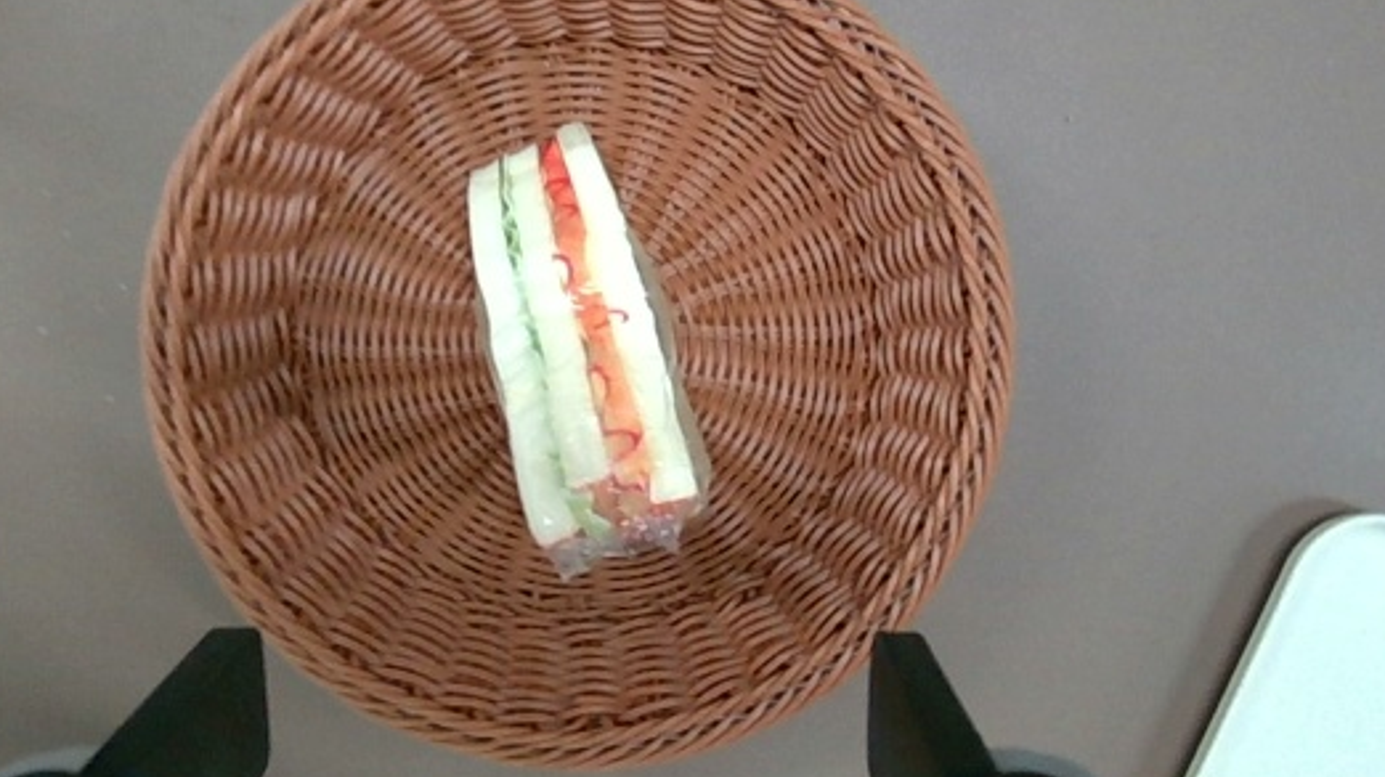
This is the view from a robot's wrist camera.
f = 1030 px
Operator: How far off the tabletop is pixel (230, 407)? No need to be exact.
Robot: 3 cm.
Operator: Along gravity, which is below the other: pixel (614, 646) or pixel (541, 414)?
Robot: Pixel (614, 646).
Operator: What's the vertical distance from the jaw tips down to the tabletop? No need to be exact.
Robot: 24 cm.
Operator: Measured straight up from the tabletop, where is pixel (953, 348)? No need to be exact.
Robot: 5 cm.
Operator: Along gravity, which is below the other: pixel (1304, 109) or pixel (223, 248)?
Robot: Pixel (1304, 109).
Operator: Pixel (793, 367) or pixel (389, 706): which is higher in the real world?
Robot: Pixel (389, 706).
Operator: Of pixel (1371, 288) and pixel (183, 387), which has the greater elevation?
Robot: Pixel (183, 387).
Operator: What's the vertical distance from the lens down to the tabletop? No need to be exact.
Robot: 40 cm.
